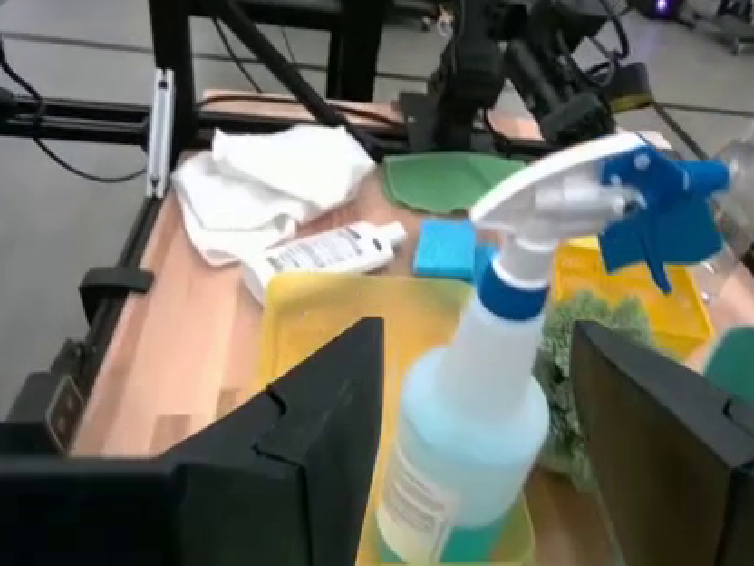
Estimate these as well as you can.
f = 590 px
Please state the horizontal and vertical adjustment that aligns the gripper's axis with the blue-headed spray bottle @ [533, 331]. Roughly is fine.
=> right: 4 cm; down: 8 cm
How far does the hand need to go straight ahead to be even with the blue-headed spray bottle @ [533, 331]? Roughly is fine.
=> 15 cm
